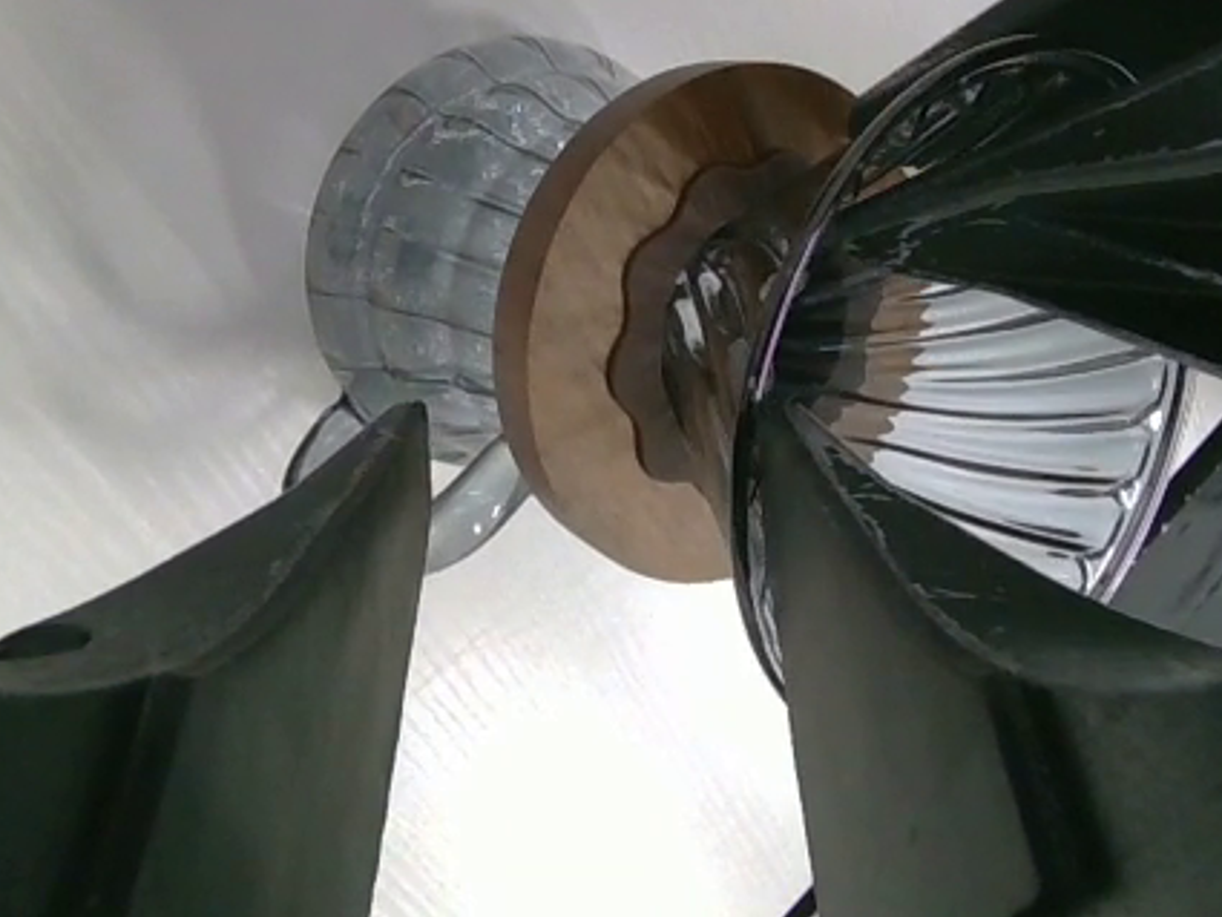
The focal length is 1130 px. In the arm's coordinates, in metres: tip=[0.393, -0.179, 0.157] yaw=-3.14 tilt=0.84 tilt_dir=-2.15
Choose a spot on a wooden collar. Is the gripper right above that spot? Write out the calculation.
Wooden collar: at (573, 329)
Spot straight below the gripper: (294, 269)
Error right in the image ≈ 0.020 m
Error up in the image ≈ 0.003 m
Image right, in the arm's axes = (cos(yaw), sin(yaw)) = (cos(-3.14), sin(-3.14)) = (-1.000, -0.002)
Image up, in the arm's axes = (-sin(yaw), cos(yaw)) = (0.002, -1.000)
Move = error right * image right + error up * image up = 0.020 * (-1.000, -0.002) + 0.003 * (0.002, -1.000) = (-0.020, -0.003) m
New position = tip + move = (0.393, -0.179) + (-0.020, -0.003) = (0.373, -0.182) m
Length of the move = sqrt((-0.020)^2 + (-0.003)^2) = 0.02022 m
Lined up (within 0.02 m)? 0.02022 >= 0.02, so no
